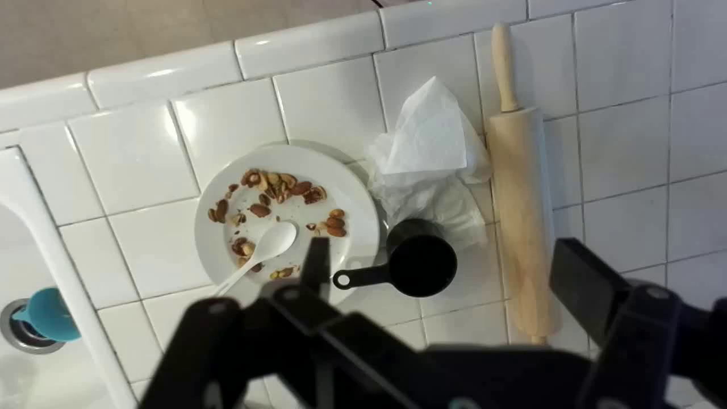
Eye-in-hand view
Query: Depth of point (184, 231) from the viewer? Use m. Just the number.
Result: 0.488
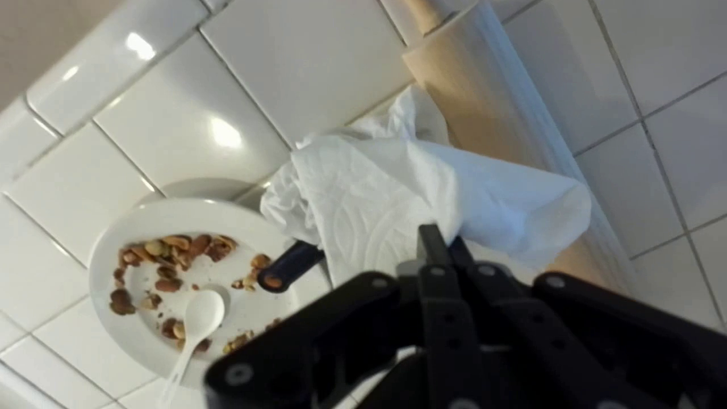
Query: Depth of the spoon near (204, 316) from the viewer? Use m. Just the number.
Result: 0.370
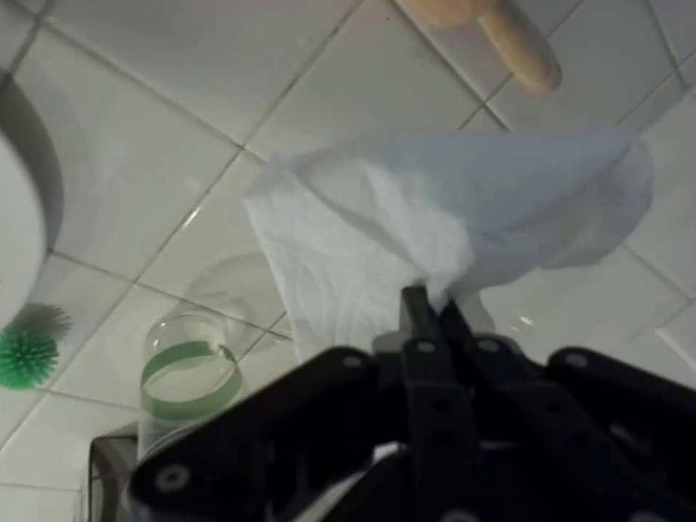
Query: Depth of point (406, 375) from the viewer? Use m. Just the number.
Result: 0.112
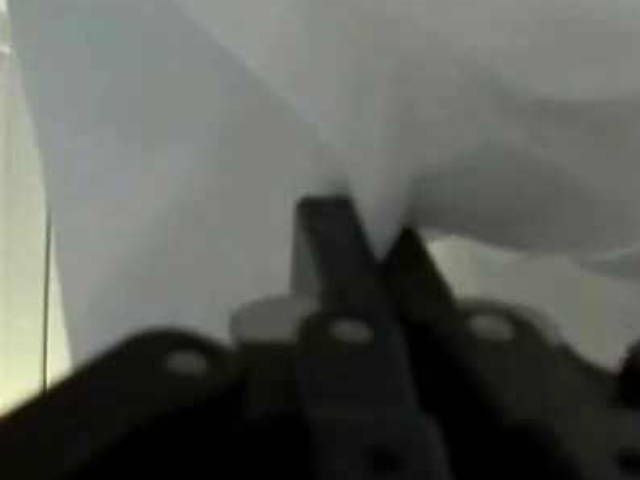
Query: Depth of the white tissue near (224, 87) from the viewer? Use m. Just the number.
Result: 0.173
